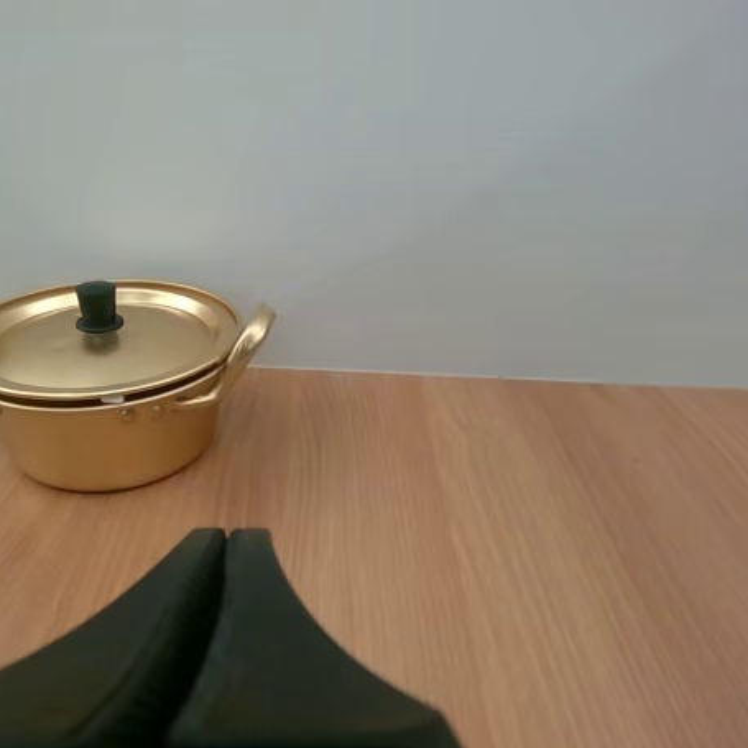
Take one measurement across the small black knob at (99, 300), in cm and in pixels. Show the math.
True span ≈ 3.0 cm
Opposite edges: (99, 281), (99, 334)
Span in the image = 334 − 281 = 53 px
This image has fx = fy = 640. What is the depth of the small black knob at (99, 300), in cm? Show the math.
Depth = focal length × true span / span in the image = 640 × 3.0 / 53 = 36.2 cm
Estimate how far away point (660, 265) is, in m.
0.45
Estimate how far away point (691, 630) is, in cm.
28.5
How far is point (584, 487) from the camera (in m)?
0.38
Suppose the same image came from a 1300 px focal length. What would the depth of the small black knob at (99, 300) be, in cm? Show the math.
Depth = focal length × true span / span in the image = 1300 × 3.0 / 53 = 73.6 cm
